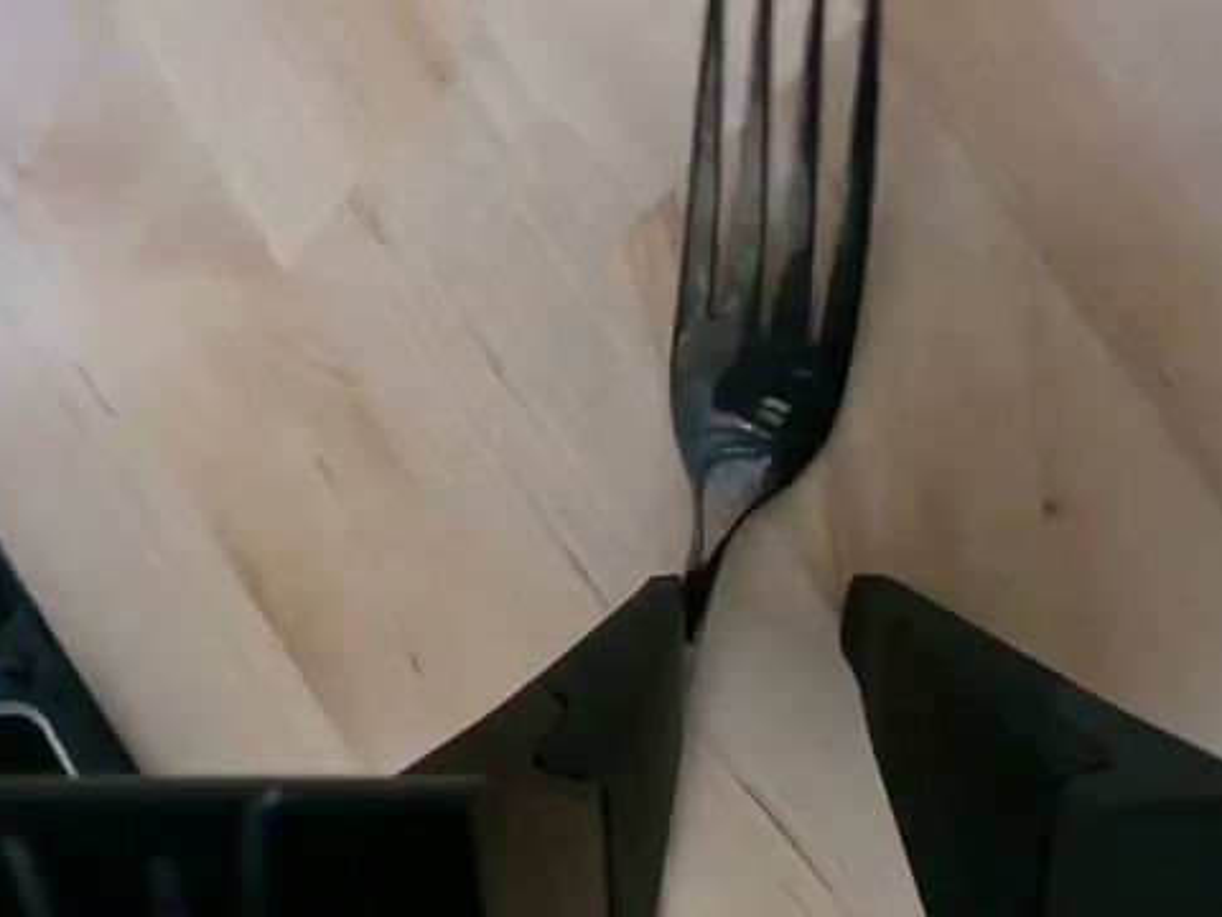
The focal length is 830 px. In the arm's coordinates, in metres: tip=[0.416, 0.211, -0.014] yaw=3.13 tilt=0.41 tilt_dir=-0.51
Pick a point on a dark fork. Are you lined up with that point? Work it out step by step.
Dark fork: pixel (757, 347)
Where the gripper would land: (781, 601)
Error right in the picture ≈ 0.000 m
Error up in the picture ≈ 0.033 m
Picture right, in the arm's axes = (cos(yaw), sin(yaw)) = (cos(3.13), sin(3.13)) = (-1.000, 0.012)
Picture up, in the arm's axes = (-sin(yaw), cos(yaw)) = (-0.012, -1.000)
Move = error right × picture right + error up × picture up = 0.000 × (-1.000, 0.012) + 0.033 × (-0.012, -1.000) = (0.000, -0.033) m
New position = tip + move = (0.416, 0.211) + (0.000, -0.033) = (0.416, 0.178) m
Distance to move = √(0.000² + (-0.033)²) = 0.033 m
Lined up (within 0.02 m)? 0.033 ≥ 0.02, so no
